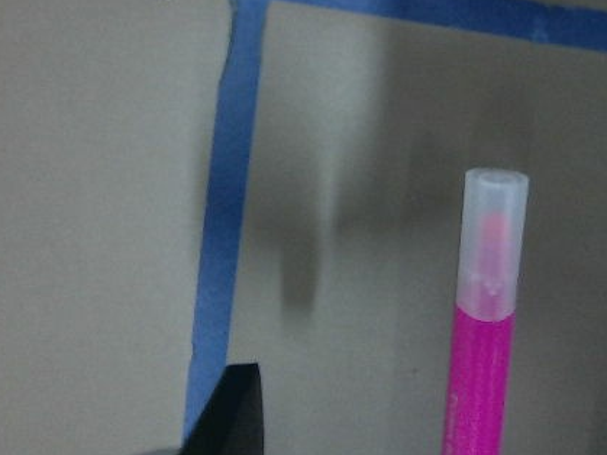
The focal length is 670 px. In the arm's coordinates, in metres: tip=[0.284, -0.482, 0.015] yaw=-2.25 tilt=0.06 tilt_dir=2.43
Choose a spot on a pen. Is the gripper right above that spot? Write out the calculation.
Pen: pixel (486, 368)
Where the gripper would land: (450, 334)
Error right in the image ~ 0.010 m
Error up in the image ~ -0.009 m
Image right, in the arm's axes = (cos(yaw), sin(yaw)) = (cos(-2.25), sin(-2.25)) = (-0.628, -0.778)
Image up, in the arm's axes = (-sin(yaw), cos(yaw)) = (0.778, -0.628)
Move = error right * image right + error up * image up = 0.010 * (-0.628, -0.778) + (-0.009) * (0.778, -0.628) = (-0.013, -0.002) m
Goal = tip + move = (0.284, -0.482) + (-0.013, -0.002) = (0.271, -0.484) m
Distance to move = sqrt((-0.013)**2 + (-0.002)**2) = 0.013 m
Lined up (within 0.02 m)? 0.013 < 0.02, so yes
